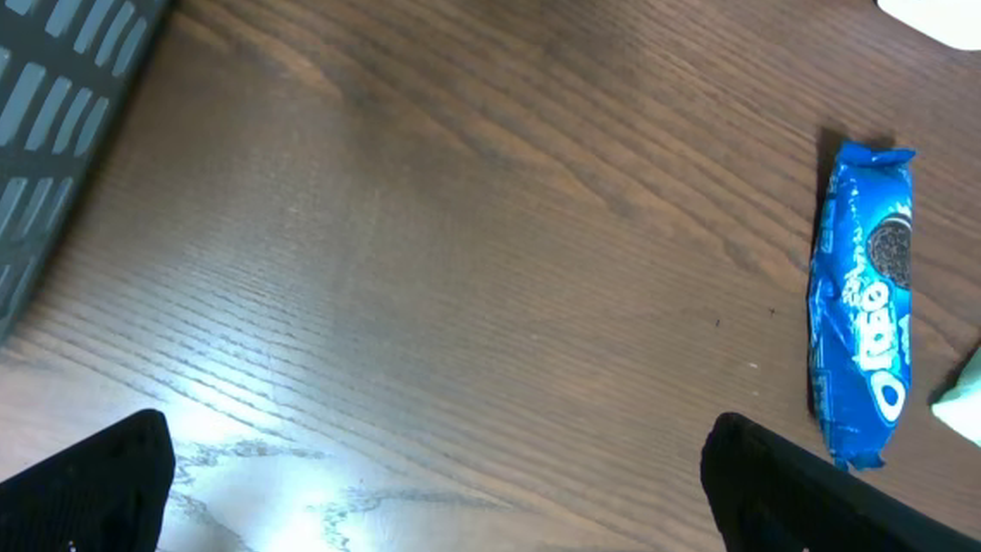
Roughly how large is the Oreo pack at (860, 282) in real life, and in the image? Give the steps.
Real span: about 20.1 cm
Endpoints: (858, 468), (862, 147)
Apparent span = sqrt((862 - 858)^2 + (468 - 147)^2) = 321 px
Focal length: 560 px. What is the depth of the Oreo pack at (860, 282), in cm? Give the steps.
Depth = focal length * real span / apparent span = 560 * 20.1 / 321 = 35.1 cm
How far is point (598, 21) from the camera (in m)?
0.315
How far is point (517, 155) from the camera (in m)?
0.311
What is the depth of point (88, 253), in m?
0.272
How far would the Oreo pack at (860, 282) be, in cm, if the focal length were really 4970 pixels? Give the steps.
Depth = focal length * real span / apparent span = 4970 * 20.1 / 321 = 311.2 cm
